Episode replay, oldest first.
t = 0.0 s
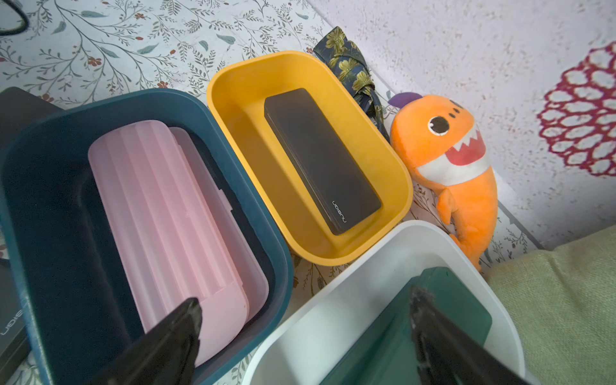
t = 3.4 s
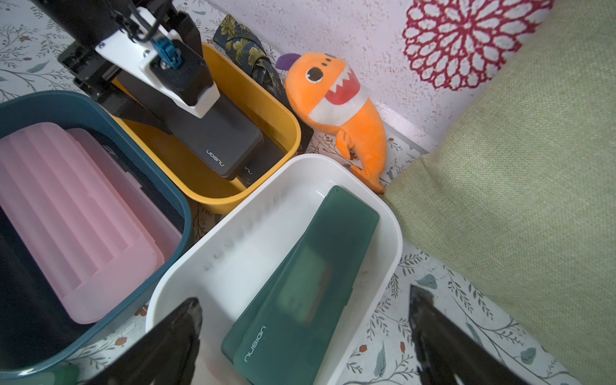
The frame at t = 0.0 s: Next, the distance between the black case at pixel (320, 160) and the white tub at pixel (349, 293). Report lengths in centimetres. 15.2
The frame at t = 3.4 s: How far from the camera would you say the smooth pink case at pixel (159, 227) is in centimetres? 23.3
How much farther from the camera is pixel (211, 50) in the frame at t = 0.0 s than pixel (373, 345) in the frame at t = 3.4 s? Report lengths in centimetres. 9.8
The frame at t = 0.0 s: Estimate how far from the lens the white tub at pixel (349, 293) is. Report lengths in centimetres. 24.7
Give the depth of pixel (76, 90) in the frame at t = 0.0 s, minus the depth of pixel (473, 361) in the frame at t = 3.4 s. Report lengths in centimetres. 21.2
